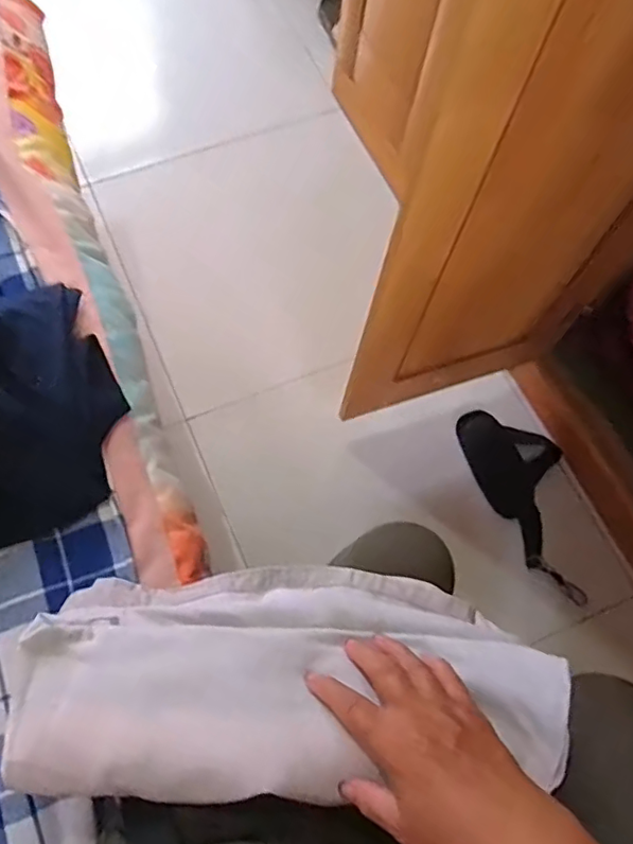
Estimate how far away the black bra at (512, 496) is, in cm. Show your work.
Opposite edges: (472, 410), (585, 605)
Real size ≈ 38.4 cm
Apparent size = √((585 − 472)² + (605 − 410)²) = 225 px
Focal length ≈ 600 px
Distance from the camera = focal length × real size / apparent size = 600 × 38.4 / 225 = 102.4 cm
